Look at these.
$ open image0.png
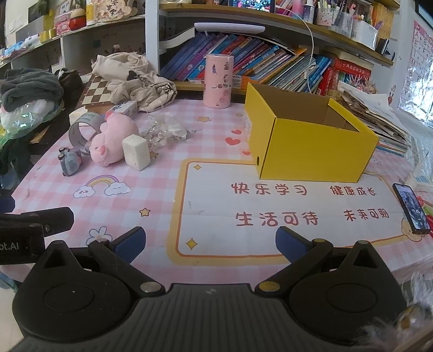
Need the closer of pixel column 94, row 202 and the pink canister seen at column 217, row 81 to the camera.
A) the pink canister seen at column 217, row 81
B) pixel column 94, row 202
B
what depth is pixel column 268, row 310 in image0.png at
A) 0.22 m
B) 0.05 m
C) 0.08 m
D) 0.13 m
B
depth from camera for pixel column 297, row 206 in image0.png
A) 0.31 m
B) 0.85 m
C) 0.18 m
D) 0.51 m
A
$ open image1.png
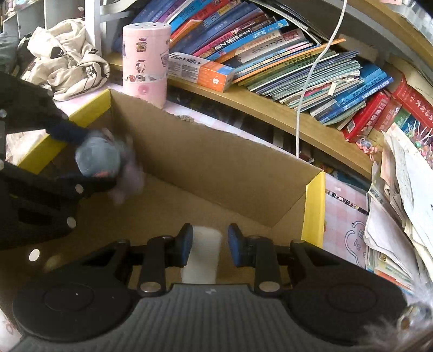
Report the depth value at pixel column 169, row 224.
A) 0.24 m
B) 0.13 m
A
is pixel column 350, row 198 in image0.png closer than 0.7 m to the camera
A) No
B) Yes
B
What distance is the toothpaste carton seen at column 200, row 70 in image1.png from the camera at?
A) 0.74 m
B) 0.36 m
B
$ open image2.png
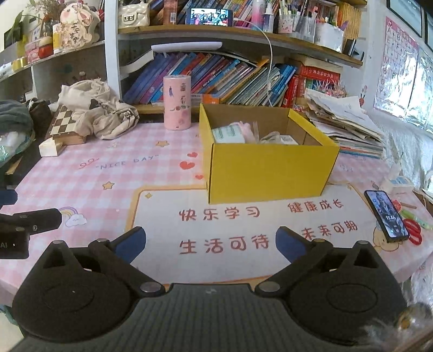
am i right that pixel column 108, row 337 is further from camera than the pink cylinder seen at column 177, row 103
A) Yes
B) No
B
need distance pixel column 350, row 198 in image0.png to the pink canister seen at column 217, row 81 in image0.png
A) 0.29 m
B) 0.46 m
B
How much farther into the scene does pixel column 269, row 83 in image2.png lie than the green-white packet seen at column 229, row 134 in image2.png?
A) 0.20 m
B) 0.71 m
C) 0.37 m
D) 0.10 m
C
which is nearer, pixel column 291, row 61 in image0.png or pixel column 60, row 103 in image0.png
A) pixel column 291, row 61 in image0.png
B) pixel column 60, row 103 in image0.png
B
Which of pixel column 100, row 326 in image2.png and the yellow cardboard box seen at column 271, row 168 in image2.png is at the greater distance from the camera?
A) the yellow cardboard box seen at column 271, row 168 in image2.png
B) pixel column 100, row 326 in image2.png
A
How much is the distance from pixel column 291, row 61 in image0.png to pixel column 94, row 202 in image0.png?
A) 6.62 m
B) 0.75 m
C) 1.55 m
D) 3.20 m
B
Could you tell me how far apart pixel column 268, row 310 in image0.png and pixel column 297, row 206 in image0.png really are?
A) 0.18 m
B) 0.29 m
B
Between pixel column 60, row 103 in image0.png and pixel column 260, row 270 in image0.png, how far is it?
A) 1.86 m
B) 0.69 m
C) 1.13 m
B
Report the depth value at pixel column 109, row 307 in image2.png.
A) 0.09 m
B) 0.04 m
B
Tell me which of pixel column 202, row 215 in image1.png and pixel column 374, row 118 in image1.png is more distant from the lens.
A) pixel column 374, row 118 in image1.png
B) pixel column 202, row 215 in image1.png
A
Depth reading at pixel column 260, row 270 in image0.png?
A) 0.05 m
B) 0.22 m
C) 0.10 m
B
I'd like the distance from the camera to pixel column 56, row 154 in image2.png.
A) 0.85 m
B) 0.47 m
B
